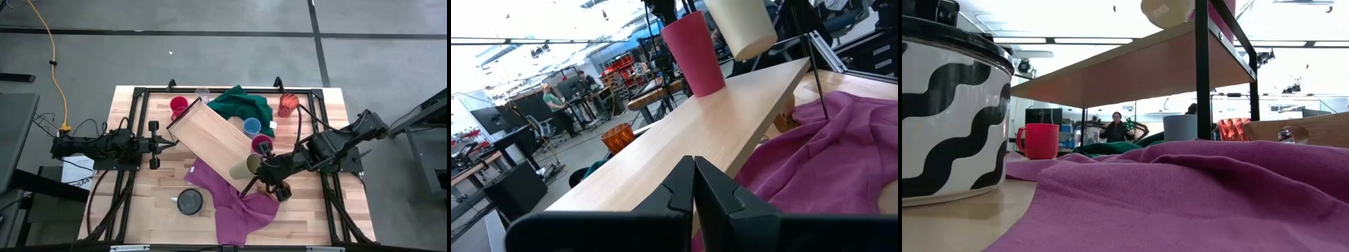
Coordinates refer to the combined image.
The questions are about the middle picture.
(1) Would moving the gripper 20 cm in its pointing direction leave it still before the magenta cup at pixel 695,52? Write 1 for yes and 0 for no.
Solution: 1
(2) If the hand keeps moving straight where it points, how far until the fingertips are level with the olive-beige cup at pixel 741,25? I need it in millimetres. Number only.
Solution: 231
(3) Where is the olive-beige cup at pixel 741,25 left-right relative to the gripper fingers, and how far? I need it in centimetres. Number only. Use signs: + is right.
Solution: 7.6
